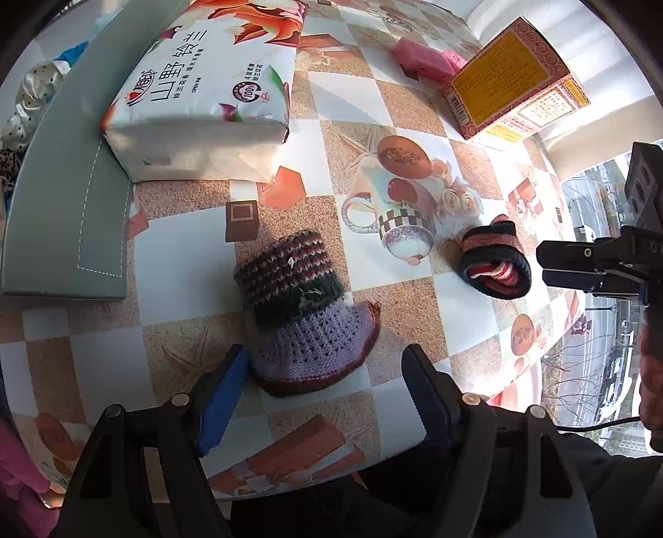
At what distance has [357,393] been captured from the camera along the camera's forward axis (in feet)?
0.505

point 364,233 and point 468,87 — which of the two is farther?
point 468,87

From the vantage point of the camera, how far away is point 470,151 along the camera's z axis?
223 millimetres

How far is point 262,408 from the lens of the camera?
0.136 metres

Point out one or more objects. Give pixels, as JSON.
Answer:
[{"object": "grey-green cushion", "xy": [54, 198]}]

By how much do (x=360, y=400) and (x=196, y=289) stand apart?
0.125 m

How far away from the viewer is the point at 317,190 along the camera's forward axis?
0.549 feet

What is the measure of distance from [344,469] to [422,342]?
0.361 ft

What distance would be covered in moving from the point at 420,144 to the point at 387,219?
0.094 m

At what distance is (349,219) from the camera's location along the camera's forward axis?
172 mm

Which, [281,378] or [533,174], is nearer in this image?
[281,378]

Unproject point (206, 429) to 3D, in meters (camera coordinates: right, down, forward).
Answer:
(-0.037, 0.046, 0.064)

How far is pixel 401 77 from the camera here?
0.206 metres

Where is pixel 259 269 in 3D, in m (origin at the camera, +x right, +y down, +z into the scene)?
(-0.032, -0.006, 0.119)

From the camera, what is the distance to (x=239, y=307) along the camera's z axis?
144mm

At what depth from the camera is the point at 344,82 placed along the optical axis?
0.184 m

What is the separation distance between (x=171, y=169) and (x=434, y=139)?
23.0 centimetres

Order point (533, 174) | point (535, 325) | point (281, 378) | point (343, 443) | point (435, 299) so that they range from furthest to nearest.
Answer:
point (533, 174) > point (535, 325) > point (435, 299) > point (343, 443) > point (281, 378)
